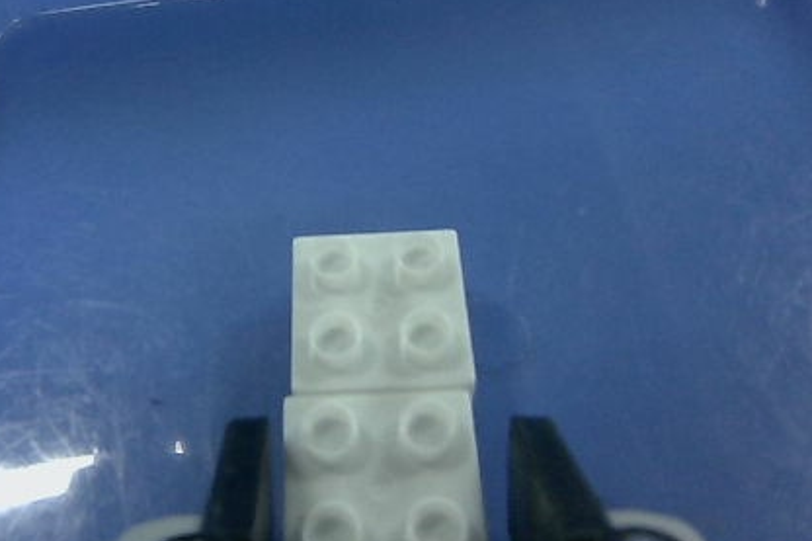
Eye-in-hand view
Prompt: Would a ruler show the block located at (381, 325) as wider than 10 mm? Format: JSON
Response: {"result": true}

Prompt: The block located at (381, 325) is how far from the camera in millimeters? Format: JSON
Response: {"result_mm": 166}

